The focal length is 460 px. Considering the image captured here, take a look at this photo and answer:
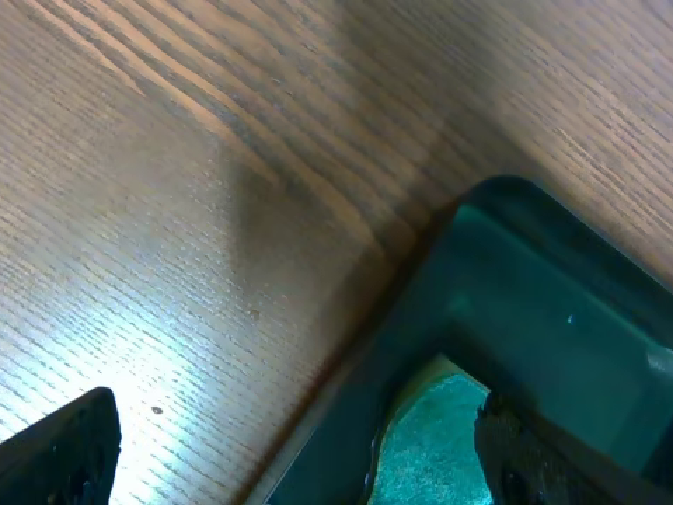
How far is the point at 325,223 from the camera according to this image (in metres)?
0.22

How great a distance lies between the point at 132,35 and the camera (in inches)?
7.80

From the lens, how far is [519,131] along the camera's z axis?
239 mm

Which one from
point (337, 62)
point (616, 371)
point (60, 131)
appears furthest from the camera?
point (616, 371)

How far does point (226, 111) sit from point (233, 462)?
16.4cm

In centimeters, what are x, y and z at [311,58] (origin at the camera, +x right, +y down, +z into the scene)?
(-1.2, -9.2, 21.6)

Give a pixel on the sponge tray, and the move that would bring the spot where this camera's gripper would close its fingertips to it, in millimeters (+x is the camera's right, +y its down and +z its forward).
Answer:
(576,337), offset (133, 10, 150)

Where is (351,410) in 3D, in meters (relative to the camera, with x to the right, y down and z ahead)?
(0.007, 0.076, 0.220)

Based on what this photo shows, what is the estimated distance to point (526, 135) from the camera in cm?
24.0

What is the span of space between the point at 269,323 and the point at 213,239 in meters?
0.05

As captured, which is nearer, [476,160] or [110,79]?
[110,79]

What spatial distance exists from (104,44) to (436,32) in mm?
158

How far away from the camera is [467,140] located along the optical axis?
9.19 inches

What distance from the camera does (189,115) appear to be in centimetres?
20.4

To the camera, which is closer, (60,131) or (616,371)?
(60,131)

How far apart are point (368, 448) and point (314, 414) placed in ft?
0.10

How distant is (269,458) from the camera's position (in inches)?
8.41

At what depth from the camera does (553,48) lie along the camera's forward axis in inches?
9.56
